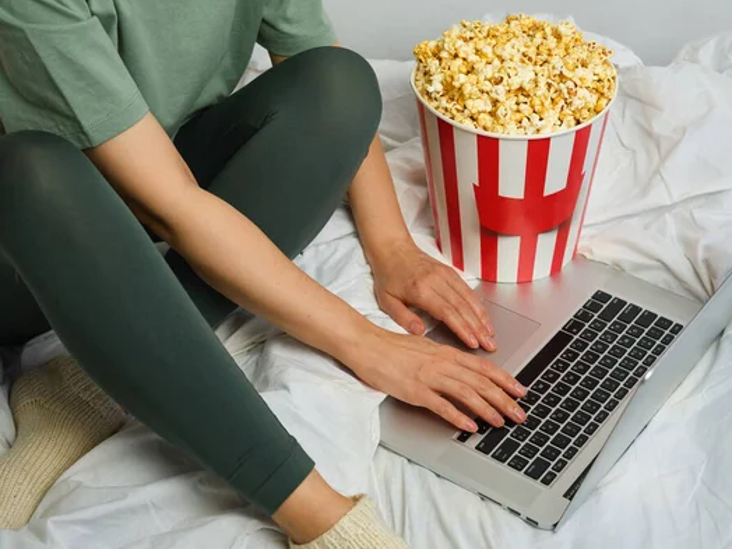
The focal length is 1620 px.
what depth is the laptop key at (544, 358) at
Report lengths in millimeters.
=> 1493 millimeters.
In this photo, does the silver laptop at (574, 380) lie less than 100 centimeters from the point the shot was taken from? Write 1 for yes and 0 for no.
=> 0
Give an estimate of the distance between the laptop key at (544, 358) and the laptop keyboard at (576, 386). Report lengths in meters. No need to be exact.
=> 0.05 meters.
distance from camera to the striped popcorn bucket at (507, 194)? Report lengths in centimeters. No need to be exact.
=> 150 centimeters.
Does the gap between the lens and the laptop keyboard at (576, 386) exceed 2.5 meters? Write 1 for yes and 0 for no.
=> 0
